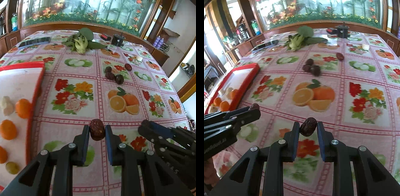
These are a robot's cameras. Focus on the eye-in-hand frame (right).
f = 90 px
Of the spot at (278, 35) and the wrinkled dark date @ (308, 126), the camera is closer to the wrinkled dark date @ (308, 126).
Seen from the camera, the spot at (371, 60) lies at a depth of 22.1 centimetres.
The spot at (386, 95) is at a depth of 14.5 centimetres.
